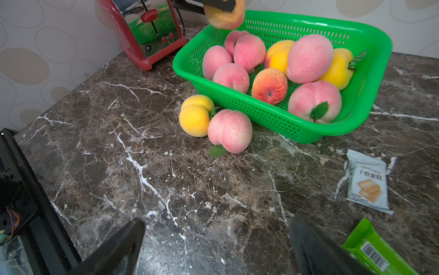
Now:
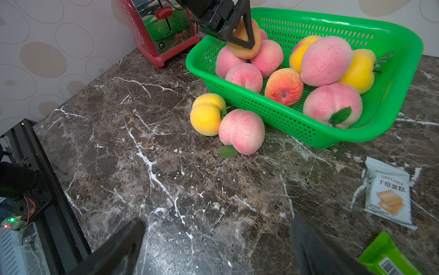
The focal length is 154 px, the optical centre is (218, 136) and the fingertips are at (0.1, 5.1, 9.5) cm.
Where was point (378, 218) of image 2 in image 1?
[360, 206]
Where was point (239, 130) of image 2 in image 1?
[227, 130]
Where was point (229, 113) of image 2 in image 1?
[217, 114]
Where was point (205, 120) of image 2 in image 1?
[194, 122]
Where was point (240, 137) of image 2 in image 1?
[228, 136]
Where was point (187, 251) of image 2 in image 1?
[180, 252]
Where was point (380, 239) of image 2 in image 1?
[361, 225]
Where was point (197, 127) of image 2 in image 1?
[186, 129]
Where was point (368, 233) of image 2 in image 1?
[351, 220]
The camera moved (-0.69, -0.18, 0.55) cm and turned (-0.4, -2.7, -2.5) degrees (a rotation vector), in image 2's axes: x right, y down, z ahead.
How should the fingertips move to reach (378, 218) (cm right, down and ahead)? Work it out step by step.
Match in image 1: (360, 206)
Lens distortion: small
Corrected for the turn = (360, 206) rotated by (0.4, 2.7, 2.5) degrees = (370, 214)
Parallax in x = 370 - 378 = -8 px, too small to triangulate
Depth ≈ 22.0 cm
Right of the camera ≈ 23.0 cm
Down from the camera ≈ 11.1 cm
From the fingertips = (right, down, depth) - fingertips = (23.0, 11.1, 22.0) - (0.1, 5.1, 9.5) = (22.9, 6.0, 12.5) cm
Is that point where the fingertips would close? no
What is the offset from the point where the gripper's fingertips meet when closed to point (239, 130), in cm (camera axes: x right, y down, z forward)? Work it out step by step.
Match in image 1: (227, 130)
Lens distortion: small
Corrected for the turn = (227, 130) rotated by (0.4, 2.7, 2.5) degrees = (235, 129)
Parallax in x = 235 - 239 = -4 px, too small to triangulate
Depth ≈ 25.3 cm
Right of the camera ≈ 3.4 cm
Down from the camera ≈ -0.8 cm
From the fingertips = (right, down, depth) - fingertips = (3.4, -0.8, 25.3) - (0.1, 5.1, 9.5) = (3.3, -5.9, 15.8) cm
Is that point where the fingertips would close? no
